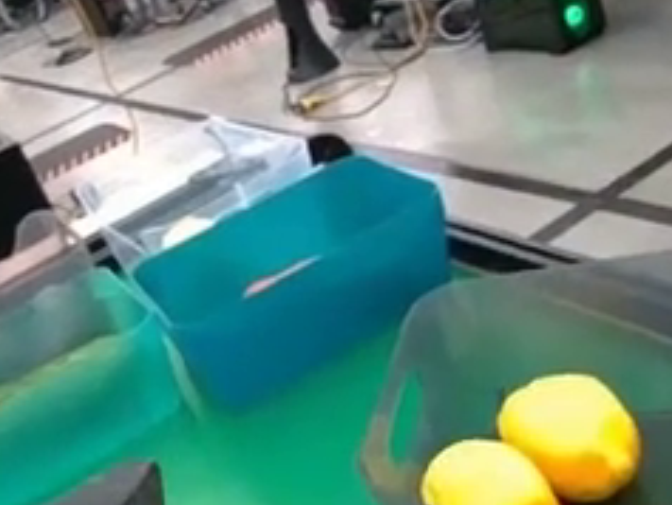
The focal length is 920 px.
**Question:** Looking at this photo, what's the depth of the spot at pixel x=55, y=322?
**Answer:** ~0.690 m

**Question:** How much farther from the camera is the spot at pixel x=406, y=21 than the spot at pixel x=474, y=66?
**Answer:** ~0.653 m

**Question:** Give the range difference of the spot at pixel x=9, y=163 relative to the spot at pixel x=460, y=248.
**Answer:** ~2.247 m

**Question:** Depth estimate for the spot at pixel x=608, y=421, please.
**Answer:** ~0.381 m

